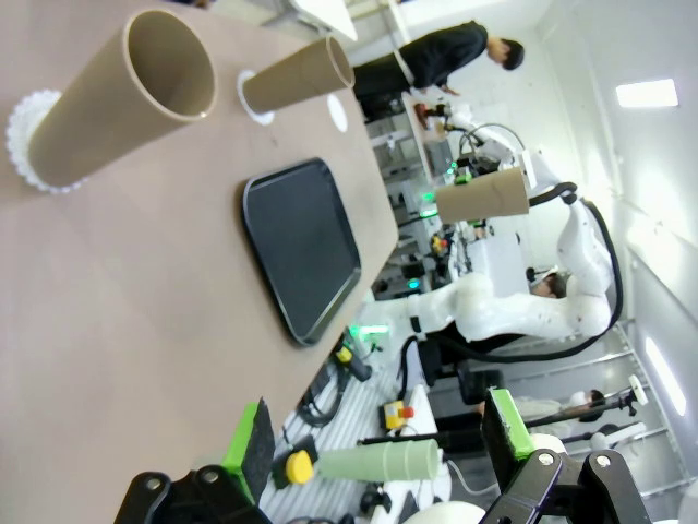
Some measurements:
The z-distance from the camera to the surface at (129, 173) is 35cm.
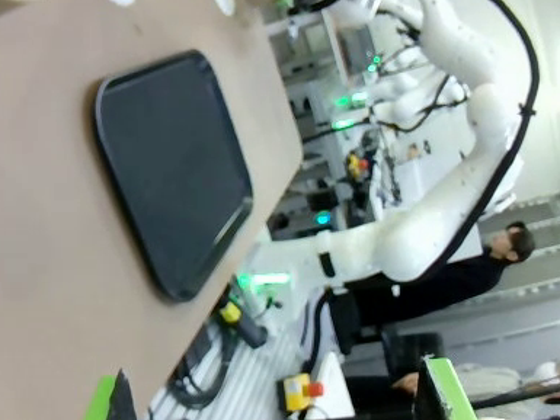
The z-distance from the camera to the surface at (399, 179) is 274cm.
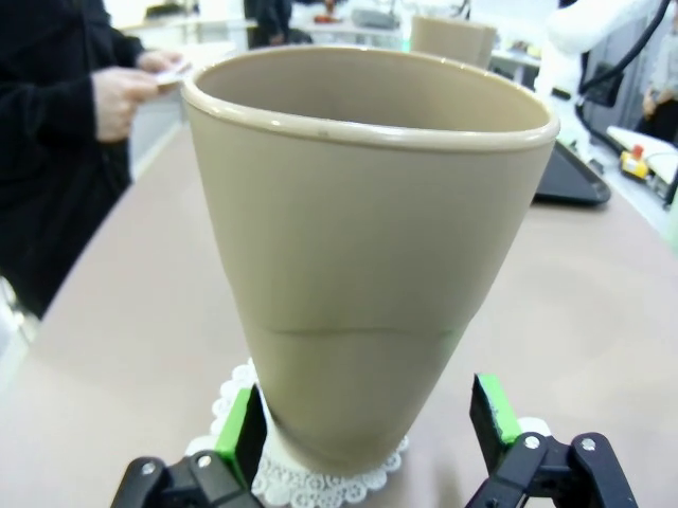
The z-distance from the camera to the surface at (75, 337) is 21cm.
